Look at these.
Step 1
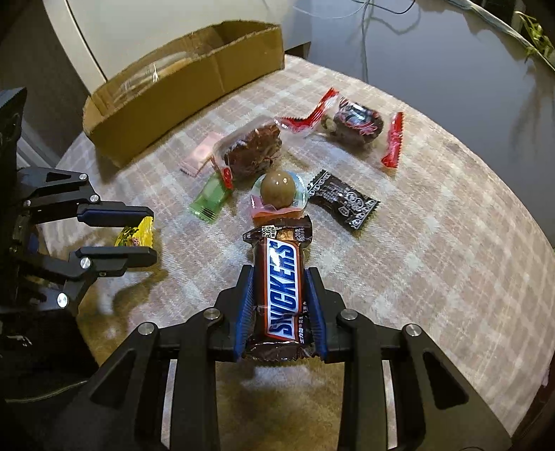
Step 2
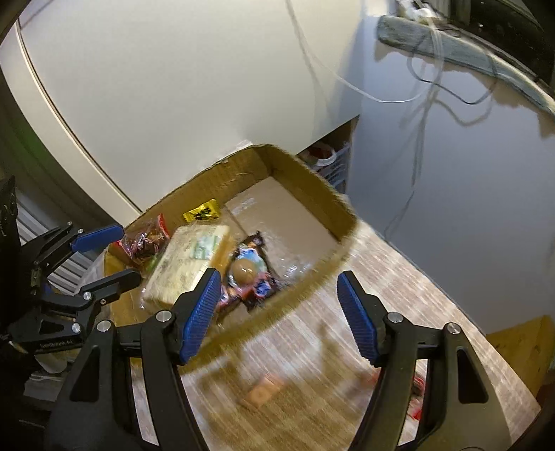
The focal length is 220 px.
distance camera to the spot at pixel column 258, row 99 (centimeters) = 34.5
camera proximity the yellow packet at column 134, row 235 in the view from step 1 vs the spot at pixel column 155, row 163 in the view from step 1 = yellow packet at column 134, row 235 in the view from step 1
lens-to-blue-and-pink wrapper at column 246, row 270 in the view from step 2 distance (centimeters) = 20.4
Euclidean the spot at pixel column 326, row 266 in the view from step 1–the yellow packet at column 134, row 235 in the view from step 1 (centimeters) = 13.1
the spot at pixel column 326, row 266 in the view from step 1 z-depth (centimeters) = 13.8
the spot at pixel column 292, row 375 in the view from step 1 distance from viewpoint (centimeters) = 11.0
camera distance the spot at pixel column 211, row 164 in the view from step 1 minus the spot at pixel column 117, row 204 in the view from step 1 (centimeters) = 5.5
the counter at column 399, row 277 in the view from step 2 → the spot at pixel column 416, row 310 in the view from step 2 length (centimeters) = 4.3
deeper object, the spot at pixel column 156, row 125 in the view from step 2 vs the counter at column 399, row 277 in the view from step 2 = spot at pixel column 156, row 125 in the view from step 2
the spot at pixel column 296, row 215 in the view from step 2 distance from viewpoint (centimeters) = 26.5
